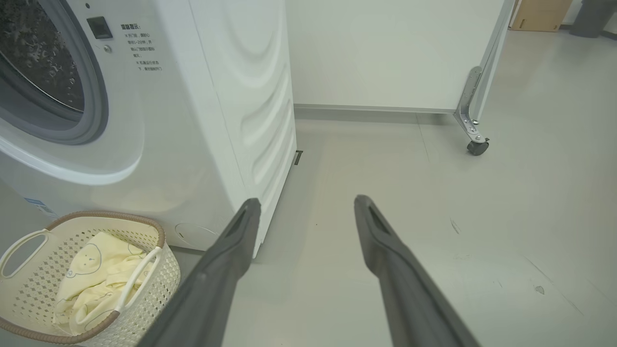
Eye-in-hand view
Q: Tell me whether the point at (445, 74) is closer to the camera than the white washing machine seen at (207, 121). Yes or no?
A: no
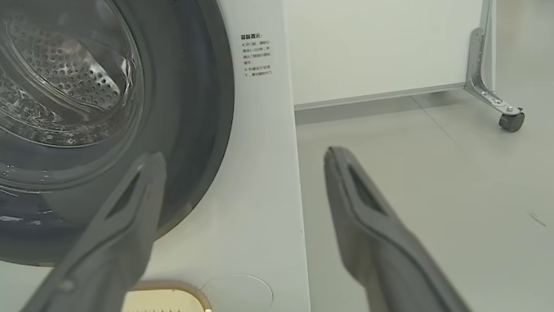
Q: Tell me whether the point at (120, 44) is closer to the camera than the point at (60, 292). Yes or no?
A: no
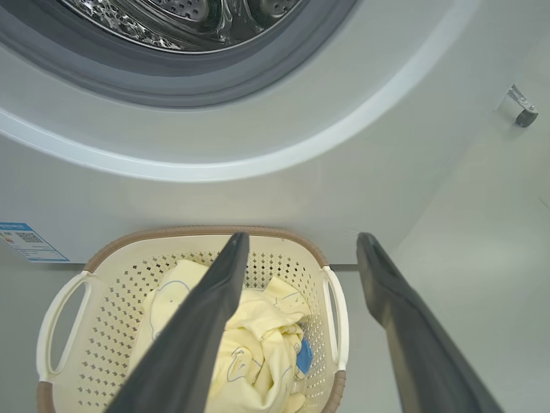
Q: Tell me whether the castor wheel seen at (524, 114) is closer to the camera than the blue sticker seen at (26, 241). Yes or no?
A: no
